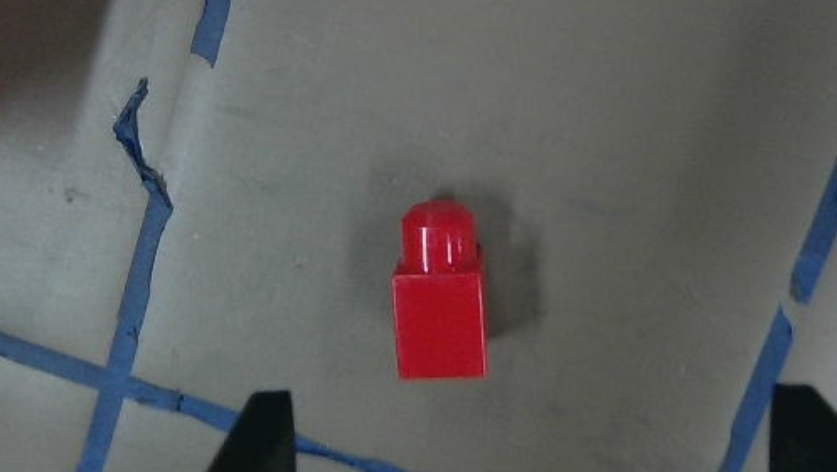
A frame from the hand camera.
| the red block forward distance from tips along the gripper's axis (cm) | 10.5 |
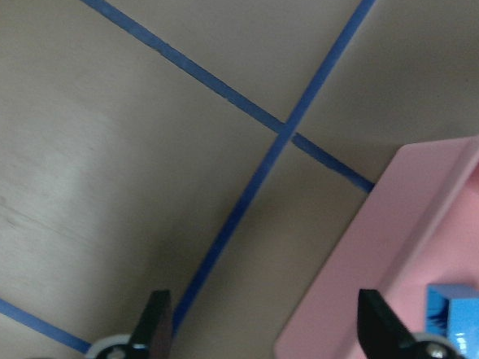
| the blue block forward distance from tips along the gripper's axis (cm) | 12.3 |
